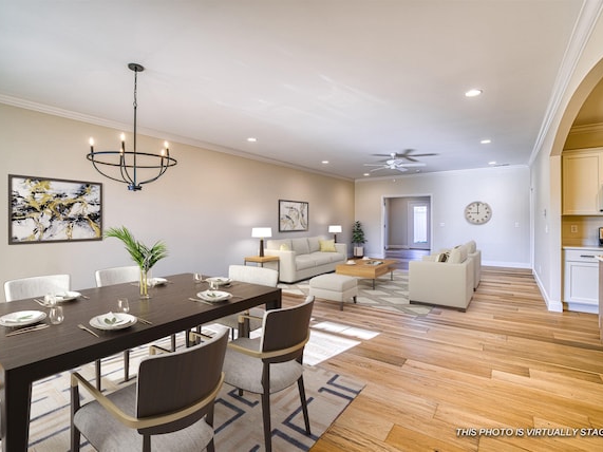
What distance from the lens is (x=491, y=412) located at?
6.67 feet

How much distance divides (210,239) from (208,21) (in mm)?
4000

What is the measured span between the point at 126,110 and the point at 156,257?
2610 mm

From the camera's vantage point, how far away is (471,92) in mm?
3265

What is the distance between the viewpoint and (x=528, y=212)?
24.7 ft

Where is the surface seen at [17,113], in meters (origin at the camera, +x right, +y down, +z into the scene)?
(-3.25, -1.29, 3.56)

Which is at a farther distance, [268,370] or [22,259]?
[22,259]

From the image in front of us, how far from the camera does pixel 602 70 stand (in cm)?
217

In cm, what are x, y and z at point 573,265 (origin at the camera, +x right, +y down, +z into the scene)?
(373, 54, 405)

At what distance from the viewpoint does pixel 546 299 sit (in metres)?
4.50

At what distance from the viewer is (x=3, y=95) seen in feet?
11.2

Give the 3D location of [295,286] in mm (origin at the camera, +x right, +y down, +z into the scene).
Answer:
(-118, 1175, 5857)

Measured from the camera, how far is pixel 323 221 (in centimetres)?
887

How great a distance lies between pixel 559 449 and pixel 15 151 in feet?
18.1

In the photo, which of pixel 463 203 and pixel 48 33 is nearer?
pixel 48 33

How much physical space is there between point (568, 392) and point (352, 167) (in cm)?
642

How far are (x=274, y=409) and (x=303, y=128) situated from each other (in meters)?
3.72

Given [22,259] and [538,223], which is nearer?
[22,259]

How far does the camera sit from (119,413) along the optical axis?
3.73 ft

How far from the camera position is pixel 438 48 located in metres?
2.43

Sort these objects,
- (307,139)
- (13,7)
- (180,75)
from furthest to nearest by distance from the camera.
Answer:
(307,139)
(180,75)
(13,7)

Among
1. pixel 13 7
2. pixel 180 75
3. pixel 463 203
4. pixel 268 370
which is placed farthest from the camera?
pixel 463 203

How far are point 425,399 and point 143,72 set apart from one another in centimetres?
367
